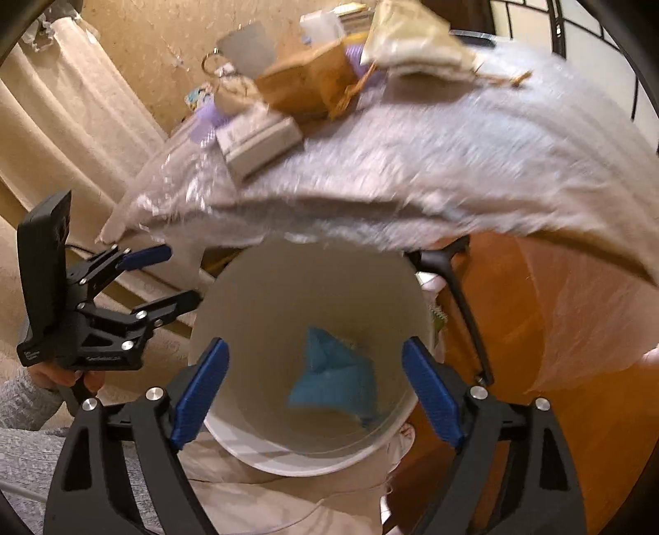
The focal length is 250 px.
### How far away does the surface at (105,245) sit from the point where this was shot? In cm, please. Digits only.
25.8

### From the camera, how far is the surface at (226,68)? In cm, please. Digits only.
100.2

### Which of these two is further from the camera: the surface at (496,367), the surface at (492,264)?
surface at (492,264)

### What is the distance between the camera and the surface at (297,141)? In cm, please. Digits only.
15.3

### What depth does the camera see the surface at (253,87) at? In cm, please. Digits only.
20.4

### How far back from the lens is the surface at (423,364)? In cm, please. Digits only.
8.8

### If you stretched a string from the surface at (496,367) straight to the surface at (226,68), how long would it be? In cm, please. Digits only.
191.7

